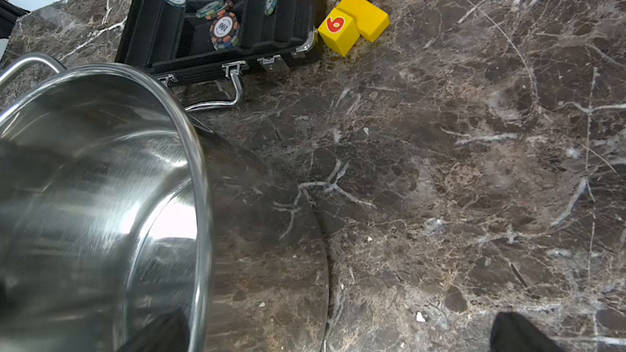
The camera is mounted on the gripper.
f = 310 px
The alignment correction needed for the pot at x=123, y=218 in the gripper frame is 21.7 cm to the left and 11.6 cm down.
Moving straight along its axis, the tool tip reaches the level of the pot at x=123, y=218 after 18.9 cm.
